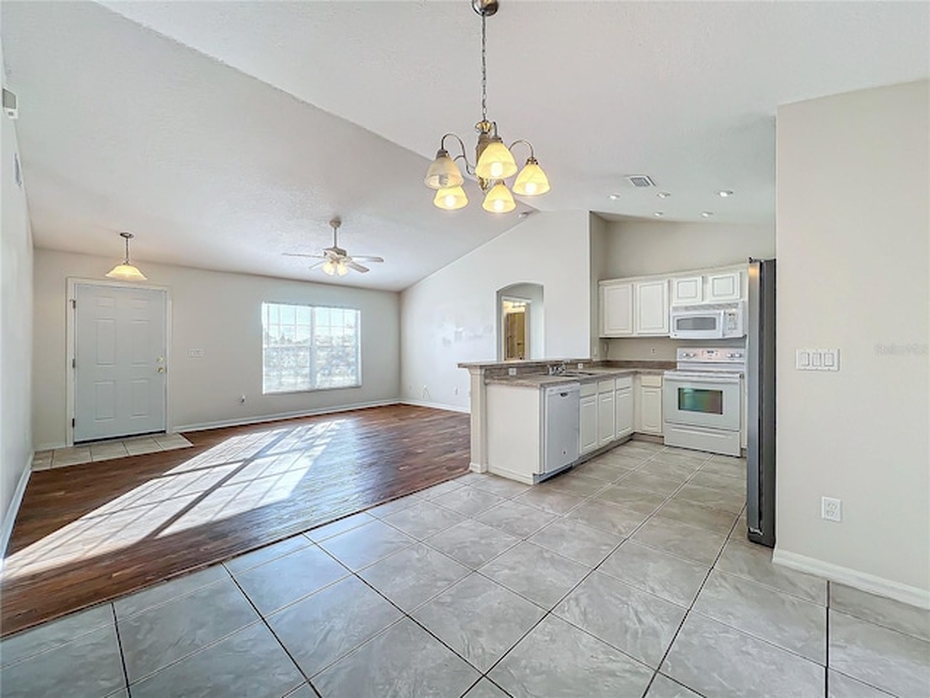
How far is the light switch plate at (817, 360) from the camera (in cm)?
220.5
